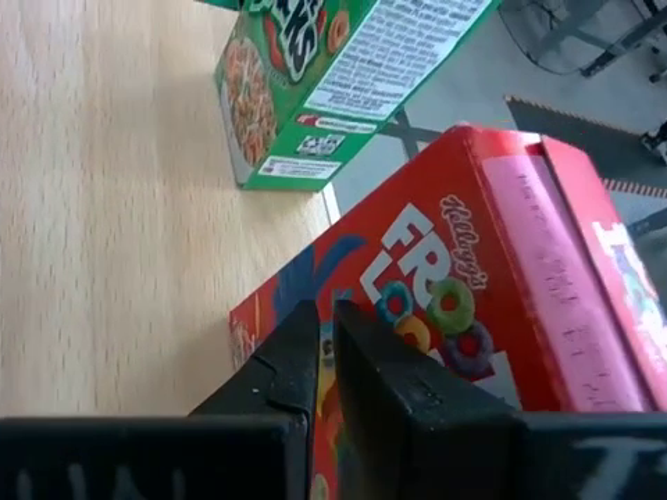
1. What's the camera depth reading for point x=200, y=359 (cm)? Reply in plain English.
Measured from the camera, point x=200, y=359 is 15.1 cm away.
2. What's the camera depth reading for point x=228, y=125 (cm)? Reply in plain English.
Measured from the camera, point x=228, y=125 is 18.9 cm away.
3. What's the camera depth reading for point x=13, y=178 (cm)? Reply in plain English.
Measured from the camera, point x=13, y=178 is 14.2 cm away.
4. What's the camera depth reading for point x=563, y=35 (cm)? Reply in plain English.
Measured from the camera, point x=563, y=35 is 269.9 cm away.
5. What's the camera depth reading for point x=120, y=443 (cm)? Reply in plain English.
Measured from the camera, point x=120, y=443 is 3.3 cm away.
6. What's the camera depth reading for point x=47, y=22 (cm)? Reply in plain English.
Measured from the camera, point x=47, y=22 is 16.9 cm away.
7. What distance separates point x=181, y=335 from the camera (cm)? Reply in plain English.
The image puts point x=181, y=335 at a depth of 15.1 cm.
